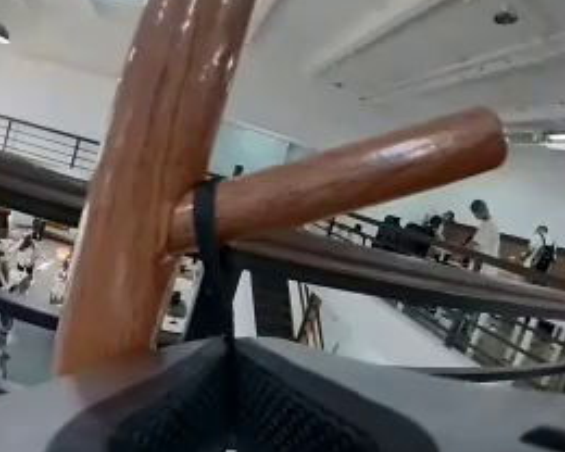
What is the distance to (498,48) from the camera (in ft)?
11.755

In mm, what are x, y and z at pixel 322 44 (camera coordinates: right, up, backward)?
(745, 2961, -4957)

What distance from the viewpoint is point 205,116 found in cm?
9.2

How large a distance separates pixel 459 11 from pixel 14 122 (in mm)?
7075

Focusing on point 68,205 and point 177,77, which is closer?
point 177,77

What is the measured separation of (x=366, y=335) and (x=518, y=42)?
4.041 meters

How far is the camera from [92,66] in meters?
4.603

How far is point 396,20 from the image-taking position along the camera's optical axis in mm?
3581

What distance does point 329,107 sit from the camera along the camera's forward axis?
19.427 feet

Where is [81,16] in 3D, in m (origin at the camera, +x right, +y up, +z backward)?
(-3.370, 3.583, -4.239)

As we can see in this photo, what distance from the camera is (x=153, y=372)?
0.083 meters

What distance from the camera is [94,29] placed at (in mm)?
4385

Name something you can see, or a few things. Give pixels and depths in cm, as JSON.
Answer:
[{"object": "coat stand", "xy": [174, 40], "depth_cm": 8.5}]

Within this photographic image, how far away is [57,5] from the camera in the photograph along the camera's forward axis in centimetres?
401.4

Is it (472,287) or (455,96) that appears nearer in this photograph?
(472,287)

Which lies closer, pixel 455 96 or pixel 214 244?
pixel 214 244

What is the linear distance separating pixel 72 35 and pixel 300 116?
4382mm

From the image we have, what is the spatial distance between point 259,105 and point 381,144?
19.429ft
